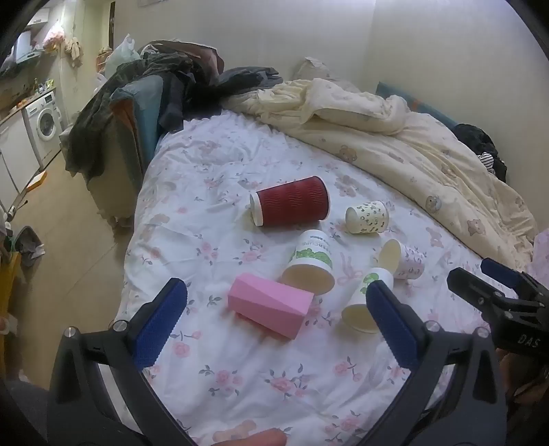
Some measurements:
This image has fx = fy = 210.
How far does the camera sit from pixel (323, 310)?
The camera is 28cm from pixel (323, 310).

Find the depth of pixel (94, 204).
Close to 91cm.

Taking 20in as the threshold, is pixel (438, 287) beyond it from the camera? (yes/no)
No.

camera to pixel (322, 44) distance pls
The depth is 121cm.

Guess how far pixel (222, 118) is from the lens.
73cm, roughly.

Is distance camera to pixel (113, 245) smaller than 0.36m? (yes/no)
No.

